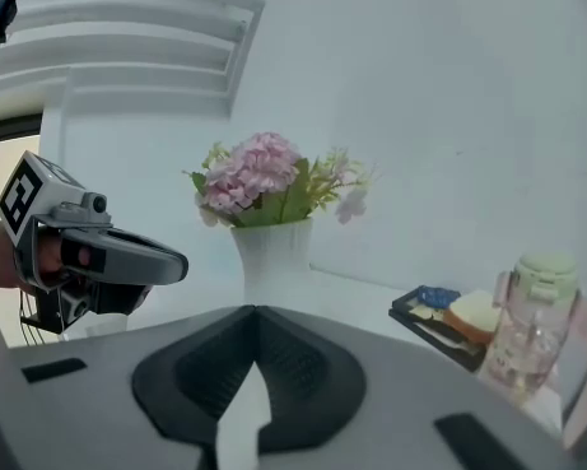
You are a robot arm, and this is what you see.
**Question:** Work out how far the spot at <344, 256> is from the camera's viewpoint. Use inches. Leave out the unit.
**Answer:** 23.9

**Question:** distance from the spot at <380, 180> to the spot at <301, 41> (inches)? Leave out the unit.
**Answer:** 22.4

**Question:** So how far away from us is the spot at <339, 282> in this picture (inches)? Leave out the unit.
**Answer:** 22.9

**Question:** Measure how far the spot at <194, 93> and the spot at <107, 124> are from each other. Use inches. Leave out the unit.
**Answer:** 20.6

**Question:** Please determine how far apart the spot at <339, 282> and the spot at <344, 256> are. Use inches. Leave out the unit.
**Answer:** 3.1

**Question:** Camera-wise, the spot at <107, 124> or the spot at <380, 180>, which is closer?
**Answer:** spot at <380, 180>

